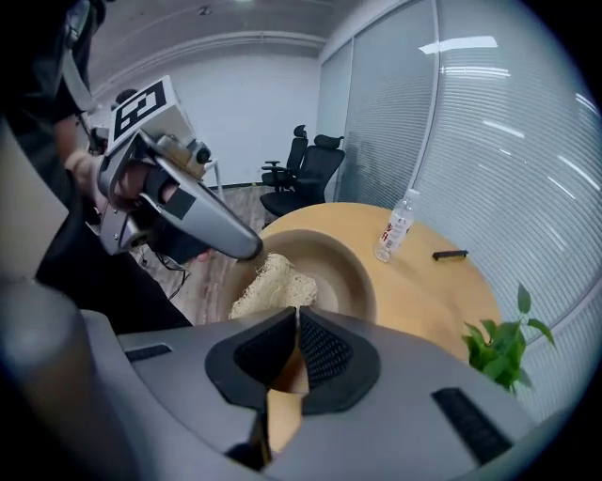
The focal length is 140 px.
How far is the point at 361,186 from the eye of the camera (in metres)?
1.363

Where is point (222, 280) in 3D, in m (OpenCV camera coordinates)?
(-0.685, 0.380, 1.125)

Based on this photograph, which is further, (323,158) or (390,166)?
(323,158)

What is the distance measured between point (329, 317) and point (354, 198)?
1.620 metres

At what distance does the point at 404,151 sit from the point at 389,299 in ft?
3.391

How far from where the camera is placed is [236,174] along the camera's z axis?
8.218 ft

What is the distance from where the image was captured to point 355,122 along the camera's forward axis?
1238mm

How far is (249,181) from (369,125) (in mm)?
2293

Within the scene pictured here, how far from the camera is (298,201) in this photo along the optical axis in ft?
4.402

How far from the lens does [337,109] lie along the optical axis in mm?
1494

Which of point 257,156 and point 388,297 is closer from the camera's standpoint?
point 388,297

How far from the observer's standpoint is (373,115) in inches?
37.82

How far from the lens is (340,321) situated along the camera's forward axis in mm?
80

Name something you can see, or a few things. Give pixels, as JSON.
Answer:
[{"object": "pale loofah scrubber", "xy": [272, 287]}, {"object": "bowl", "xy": [343, 263]}]

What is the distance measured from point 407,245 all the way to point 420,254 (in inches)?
2.42

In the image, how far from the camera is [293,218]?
573mm

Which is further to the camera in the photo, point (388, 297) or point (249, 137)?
point (249, 137)

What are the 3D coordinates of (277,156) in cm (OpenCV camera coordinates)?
(-44.3, -151.5, 243.5)
